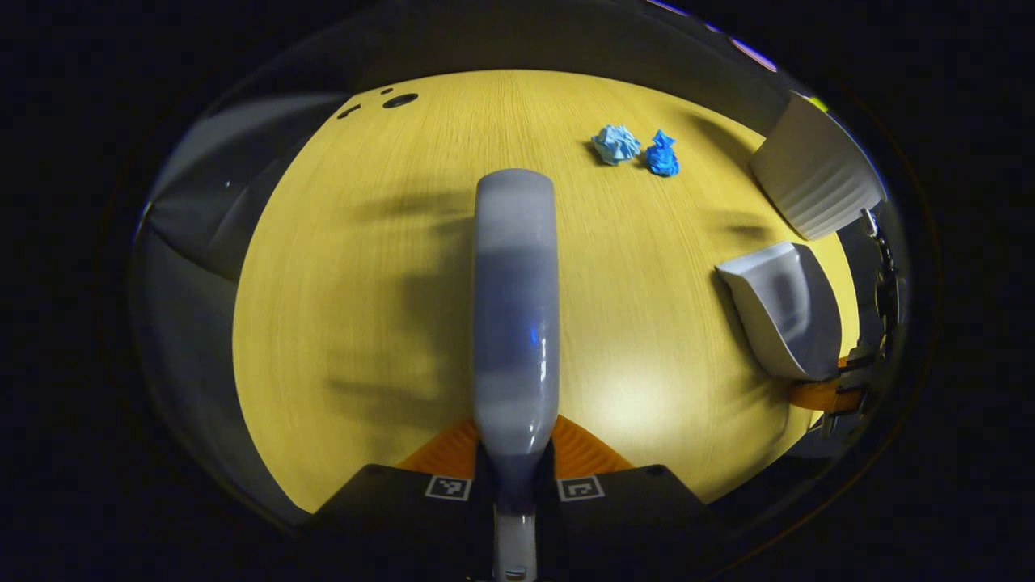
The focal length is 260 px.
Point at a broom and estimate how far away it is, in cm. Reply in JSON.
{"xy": [516, 307], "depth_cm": 10.6}
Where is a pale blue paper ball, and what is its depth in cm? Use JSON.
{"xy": [616, 144], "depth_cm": 17.5}
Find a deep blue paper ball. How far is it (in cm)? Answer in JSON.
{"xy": [662, 155], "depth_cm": 18.6}
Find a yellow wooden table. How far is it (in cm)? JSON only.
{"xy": [372, 283], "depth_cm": 16.8}
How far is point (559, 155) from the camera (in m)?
0.205
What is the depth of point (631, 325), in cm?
16.7
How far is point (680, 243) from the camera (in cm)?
18.6
